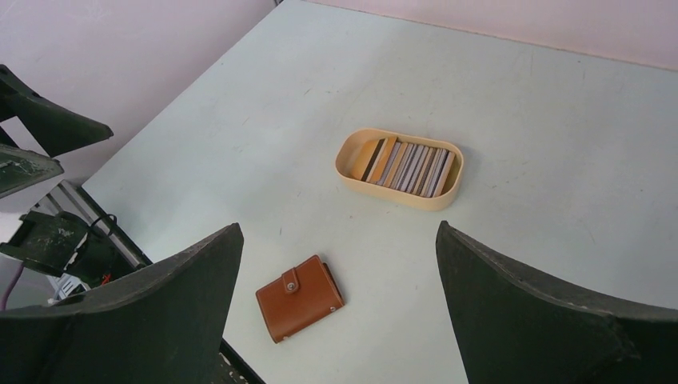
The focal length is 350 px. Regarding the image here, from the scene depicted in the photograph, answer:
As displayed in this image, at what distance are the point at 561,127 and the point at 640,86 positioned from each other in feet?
0.452

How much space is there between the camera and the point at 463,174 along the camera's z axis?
518 millimetres

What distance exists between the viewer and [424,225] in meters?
0.493

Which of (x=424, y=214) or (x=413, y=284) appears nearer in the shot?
(x=413, y=284)

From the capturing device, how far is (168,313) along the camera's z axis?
0.277 ft

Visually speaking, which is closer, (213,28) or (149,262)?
(149,262)

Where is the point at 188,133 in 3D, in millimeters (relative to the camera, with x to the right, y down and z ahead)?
(-336, -129, 751)

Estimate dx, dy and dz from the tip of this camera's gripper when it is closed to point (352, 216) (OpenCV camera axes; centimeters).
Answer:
(1.8, 2.0, 38.1)

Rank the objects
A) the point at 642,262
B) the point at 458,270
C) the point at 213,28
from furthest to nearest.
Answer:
the point at 213,28 > the point at 642,262 > the point at 458,270

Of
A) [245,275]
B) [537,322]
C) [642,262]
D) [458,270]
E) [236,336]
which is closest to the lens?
[537,322]

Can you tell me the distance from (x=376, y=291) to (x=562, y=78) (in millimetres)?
463

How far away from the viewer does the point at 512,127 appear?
0.539 metres

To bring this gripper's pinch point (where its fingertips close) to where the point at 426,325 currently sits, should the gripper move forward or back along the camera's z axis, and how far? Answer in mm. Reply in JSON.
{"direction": "forward", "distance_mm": 273}

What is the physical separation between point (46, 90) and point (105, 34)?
6.42 inches

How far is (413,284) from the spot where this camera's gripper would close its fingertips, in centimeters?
33.5

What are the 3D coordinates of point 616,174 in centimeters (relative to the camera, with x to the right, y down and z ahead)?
(36.8, -2.3, 45.8)

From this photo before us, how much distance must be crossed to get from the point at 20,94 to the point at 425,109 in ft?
1.781

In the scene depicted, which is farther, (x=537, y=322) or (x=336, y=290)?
(x=336, y=290)

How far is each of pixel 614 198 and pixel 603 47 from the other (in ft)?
0.944

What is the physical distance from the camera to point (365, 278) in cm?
47.3

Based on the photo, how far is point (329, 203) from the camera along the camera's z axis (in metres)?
0.554

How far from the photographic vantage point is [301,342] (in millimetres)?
452

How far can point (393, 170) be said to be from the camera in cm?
51.0

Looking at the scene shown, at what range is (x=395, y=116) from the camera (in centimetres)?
61.6

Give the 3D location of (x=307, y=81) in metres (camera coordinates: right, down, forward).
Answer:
(-0.074, -0.237, 0.735)

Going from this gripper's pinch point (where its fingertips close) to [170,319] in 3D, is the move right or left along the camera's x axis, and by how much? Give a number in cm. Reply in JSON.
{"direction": "left", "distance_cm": 4.1}

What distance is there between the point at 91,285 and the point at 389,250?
1.650 ft
